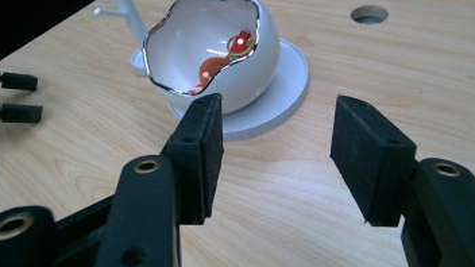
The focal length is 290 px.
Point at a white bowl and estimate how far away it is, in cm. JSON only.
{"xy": [217, 12], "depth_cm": 33.2}
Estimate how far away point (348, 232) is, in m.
0.222
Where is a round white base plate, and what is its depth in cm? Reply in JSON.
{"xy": [258, 117], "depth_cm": 29.7}
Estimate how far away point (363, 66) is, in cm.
34.0
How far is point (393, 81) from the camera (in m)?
0.317
